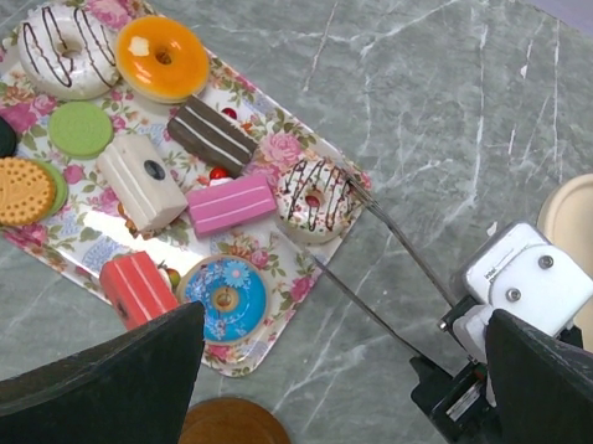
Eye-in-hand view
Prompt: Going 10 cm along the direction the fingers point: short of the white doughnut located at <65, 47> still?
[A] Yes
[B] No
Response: A

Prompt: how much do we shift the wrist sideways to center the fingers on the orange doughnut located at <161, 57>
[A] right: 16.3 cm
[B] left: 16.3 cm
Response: B

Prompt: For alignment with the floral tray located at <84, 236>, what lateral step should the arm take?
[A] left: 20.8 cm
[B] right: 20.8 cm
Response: A

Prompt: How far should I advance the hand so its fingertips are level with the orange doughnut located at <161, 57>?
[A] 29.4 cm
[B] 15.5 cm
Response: A

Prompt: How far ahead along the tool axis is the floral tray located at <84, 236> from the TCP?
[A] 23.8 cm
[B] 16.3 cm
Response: B

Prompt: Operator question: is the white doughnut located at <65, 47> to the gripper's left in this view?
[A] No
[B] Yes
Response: B

